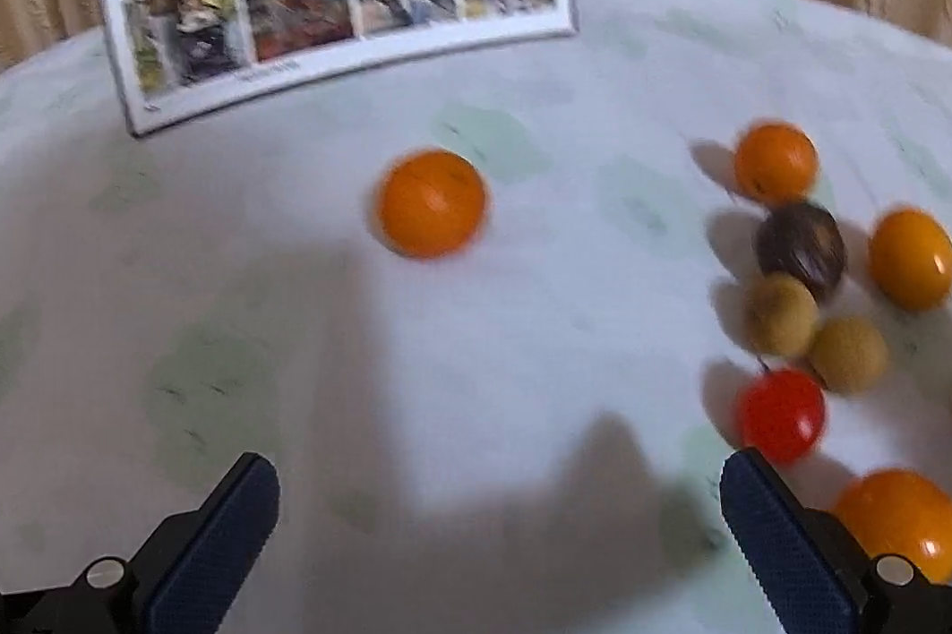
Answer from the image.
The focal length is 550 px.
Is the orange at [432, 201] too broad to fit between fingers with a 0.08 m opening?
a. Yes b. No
b
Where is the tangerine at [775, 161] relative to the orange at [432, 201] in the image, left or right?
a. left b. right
b
